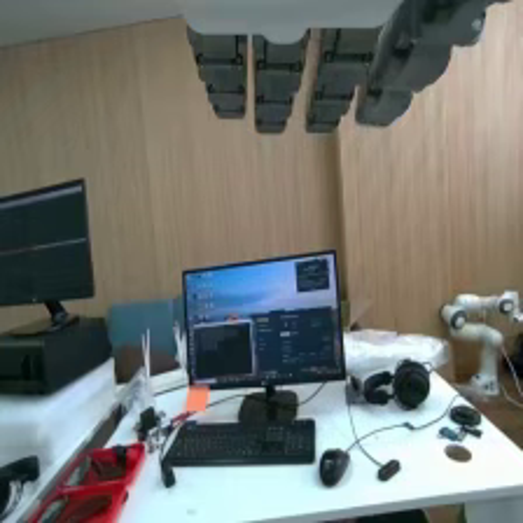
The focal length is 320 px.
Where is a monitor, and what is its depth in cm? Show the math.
Position in the image: (267, 323)
Edge pixels: (187, 335), (340, 321)
Span in the image = √((340 - 187)² + (335 - 321)²) = 154 px
Physical span ≈ 53.5 cm
Distance = focal length × physical span / span in the image = 320 × 53.5 / 154 = 111.2 cm
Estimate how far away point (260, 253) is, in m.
2.74
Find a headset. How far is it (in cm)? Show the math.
Position in the image: (409, 386)
Edge pixels: (349, 385), (428, 385)
Span in the image = 428 - 349 = 79 px
Physical span ≈ 26.5 cm
Distance = focal length × physical span / span in the image = 320 × 26.5 / 79 = 107.3 cm
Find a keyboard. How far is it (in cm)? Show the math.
Position in the image: (194, 444)
Edge pixels: (173, 445), (313, 442)
Span in the image = √((313 - 173)² + (445 - 442)²) = 140 px
Physical span ≈ 42.6 cm
Distance = focal length × physical span / span in the image = 320 × 42.6 / 140 = 97.4 cm
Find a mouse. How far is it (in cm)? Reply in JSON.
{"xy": [335, 461], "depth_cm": 80.9}
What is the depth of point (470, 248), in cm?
267.0
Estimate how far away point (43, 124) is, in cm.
268.3
